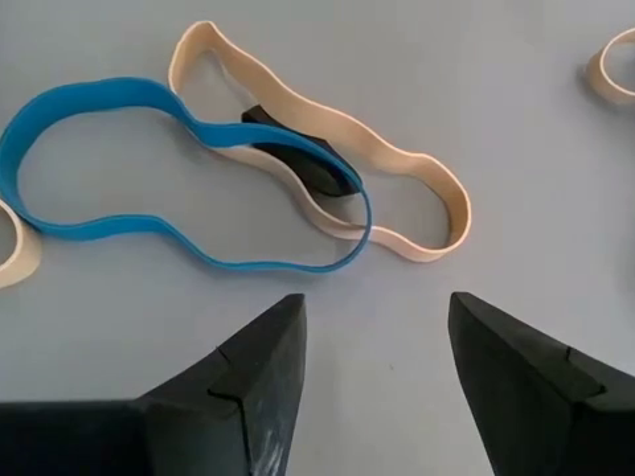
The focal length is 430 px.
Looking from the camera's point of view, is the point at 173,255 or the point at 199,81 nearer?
the point at 173,255

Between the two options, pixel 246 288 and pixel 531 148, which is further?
pixel 531 148

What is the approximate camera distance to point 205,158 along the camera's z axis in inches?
7.49

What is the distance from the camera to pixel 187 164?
0.19 meters

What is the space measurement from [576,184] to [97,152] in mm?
230

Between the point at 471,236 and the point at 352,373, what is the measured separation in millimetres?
85

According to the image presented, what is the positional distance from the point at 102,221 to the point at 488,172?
0.574 ft

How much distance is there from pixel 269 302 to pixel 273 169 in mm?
57

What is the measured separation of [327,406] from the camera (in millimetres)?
168

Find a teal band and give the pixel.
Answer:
(162, 185)

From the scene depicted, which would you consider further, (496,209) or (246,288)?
(496,209)

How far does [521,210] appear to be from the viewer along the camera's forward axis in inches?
8.16

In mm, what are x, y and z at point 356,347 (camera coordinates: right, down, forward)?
(16, 45, 176)

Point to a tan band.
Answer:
[367, 143]

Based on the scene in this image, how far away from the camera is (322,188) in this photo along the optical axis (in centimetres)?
18.2

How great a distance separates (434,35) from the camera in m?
0.23

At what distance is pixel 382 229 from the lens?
183 millimetres

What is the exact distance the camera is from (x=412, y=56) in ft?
0.74

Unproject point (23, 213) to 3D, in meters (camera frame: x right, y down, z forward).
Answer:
(-0.109, -0.009, 0.165)
